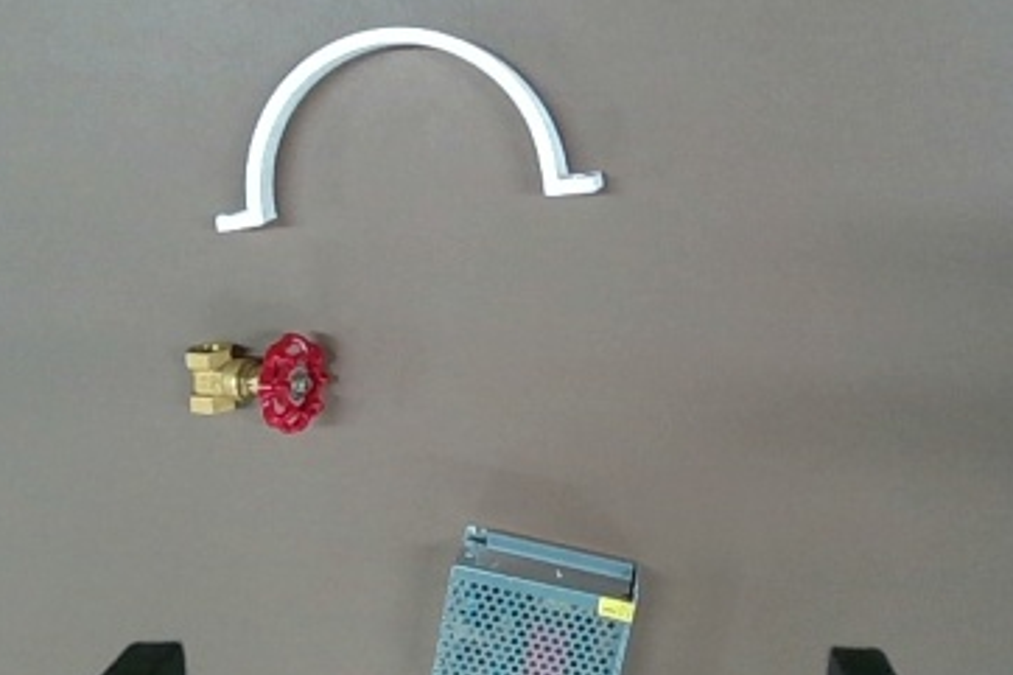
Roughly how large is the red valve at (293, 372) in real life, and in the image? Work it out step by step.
Real size: about 5.1 cm
Edge pixels: (293, 334), (293, 432)
Apparent size = 432 - 334 = 98 px
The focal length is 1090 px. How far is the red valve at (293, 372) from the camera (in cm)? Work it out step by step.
Distance = focal length * real size / apparent size = 1090 * 5.1 / 98 = 56.7 cm
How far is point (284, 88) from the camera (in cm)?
54.4
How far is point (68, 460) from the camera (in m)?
0.62
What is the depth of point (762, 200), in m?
0.56
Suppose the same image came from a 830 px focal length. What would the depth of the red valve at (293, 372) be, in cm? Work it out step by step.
Distance = focal length * real size / apparent size = 830 * 5.1 / 98 = 43.2 cm
